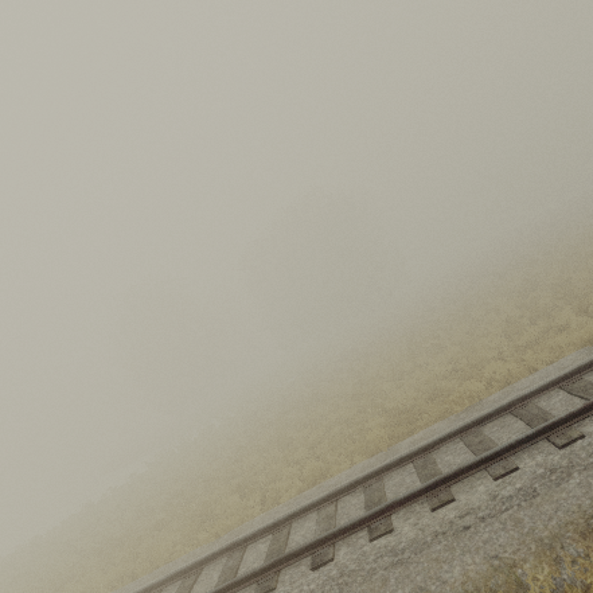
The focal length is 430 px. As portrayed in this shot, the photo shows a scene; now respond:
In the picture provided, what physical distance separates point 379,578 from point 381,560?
0.98 feet

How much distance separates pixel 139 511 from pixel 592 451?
1775 cm

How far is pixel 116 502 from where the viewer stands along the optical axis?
78.5 ft

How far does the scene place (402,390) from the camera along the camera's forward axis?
14988 mm

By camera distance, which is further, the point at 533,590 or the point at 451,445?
the point at 451,445

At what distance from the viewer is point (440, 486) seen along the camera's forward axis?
6656mm

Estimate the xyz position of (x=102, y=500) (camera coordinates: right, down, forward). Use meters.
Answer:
(-12.81, 13.67, 27.95)

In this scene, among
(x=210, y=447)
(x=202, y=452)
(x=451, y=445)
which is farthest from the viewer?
(x=202, y=452)

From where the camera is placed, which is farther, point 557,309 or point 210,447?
point 210,447

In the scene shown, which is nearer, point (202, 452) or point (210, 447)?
point (210, 447)

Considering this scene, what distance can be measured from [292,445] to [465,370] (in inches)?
299

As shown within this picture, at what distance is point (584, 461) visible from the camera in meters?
5.57

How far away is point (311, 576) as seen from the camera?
6.31m

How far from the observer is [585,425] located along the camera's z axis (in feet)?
20.5

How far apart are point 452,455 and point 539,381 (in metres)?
3.05

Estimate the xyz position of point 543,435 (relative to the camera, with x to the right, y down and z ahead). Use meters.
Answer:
(3.99, 2.24, 6.47)

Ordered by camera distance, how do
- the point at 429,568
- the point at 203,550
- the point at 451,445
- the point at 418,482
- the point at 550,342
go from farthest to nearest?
the point at 550,342
the point at 203,550
the point at 451,445
the point at 418,482
the point at 429,568
